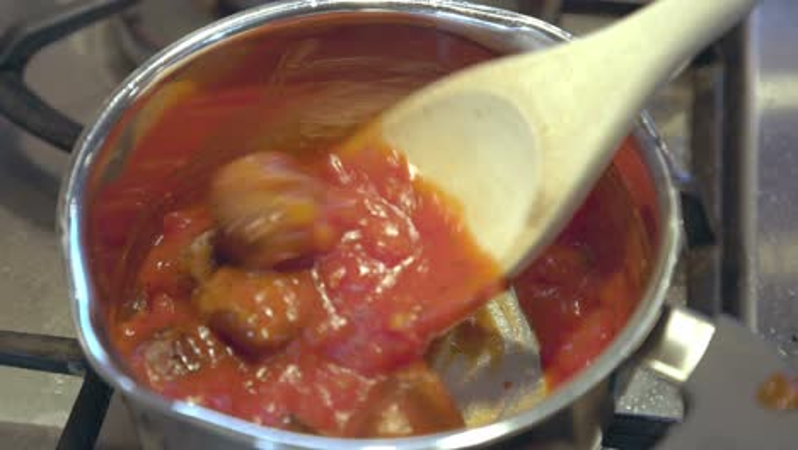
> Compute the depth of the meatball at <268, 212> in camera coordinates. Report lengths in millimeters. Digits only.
424
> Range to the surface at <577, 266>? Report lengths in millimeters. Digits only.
453
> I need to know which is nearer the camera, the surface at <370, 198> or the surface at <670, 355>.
surface at <670, 355>
